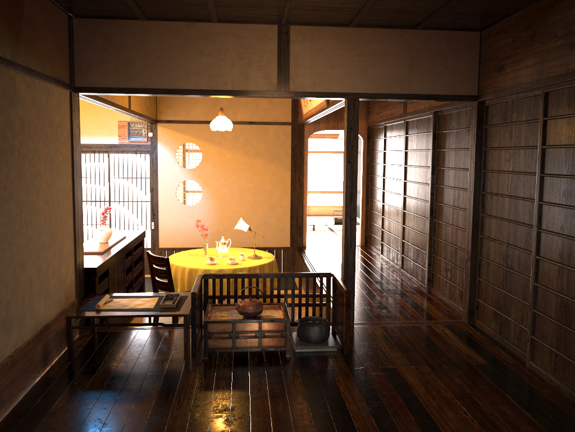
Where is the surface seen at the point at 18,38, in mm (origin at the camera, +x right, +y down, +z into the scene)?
(-1656, -1003, 3067)

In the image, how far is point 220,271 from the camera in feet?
18.1

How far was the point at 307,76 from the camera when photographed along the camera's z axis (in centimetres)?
421

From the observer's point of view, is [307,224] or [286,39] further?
[307,224]

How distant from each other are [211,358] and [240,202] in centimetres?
458

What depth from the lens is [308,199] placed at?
16719mm

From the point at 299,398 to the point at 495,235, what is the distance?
2200 mm

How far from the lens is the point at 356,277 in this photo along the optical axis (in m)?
6.24

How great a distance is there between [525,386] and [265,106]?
19.0 ft

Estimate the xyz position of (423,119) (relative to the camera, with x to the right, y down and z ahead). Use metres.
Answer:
(1.57, -0.95, 5.75)

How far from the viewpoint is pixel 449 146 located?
5.12 meters

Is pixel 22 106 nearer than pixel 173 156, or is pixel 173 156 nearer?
pixel 22 106

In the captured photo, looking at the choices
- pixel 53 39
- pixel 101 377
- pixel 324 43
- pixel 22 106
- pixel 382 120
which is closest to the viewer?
pixel 22 106

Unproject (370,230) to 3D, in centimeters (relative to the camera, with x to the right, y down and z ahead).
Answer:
(138, 48, 829)

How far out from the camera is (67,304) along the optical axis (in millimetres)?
3916

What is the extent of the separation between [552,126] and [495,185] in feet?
3.00

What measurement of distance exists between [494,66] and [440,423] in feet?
9.15

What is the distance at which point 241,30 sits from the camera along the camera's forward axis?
4129 mm

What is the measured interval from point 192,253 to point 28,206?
10.7 feet

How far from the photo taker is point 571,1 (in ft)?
10.3

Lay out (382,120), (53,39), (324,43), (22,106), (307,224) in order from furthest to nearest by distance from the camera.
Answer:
1. (307,224)
2. (382,120)
3. (324,43)
4. (53,39)
5. (22,106)

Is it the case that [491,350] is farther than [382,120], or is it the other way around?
[382,120]

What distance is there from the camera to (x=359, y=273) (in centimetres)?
648
